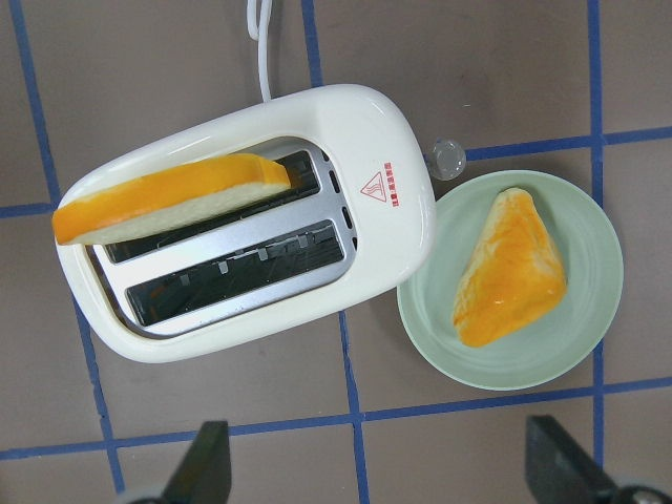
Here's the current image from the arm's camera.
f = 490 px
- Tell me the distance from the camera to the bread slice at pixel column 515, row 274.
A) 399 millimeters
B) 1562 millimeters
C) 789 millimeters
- A
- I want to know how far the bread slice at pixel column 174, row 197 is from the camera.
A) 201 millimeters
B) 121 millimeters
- A
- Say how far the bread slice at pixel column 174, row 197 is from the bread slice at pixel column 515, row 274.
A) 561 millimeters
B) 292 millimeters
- B
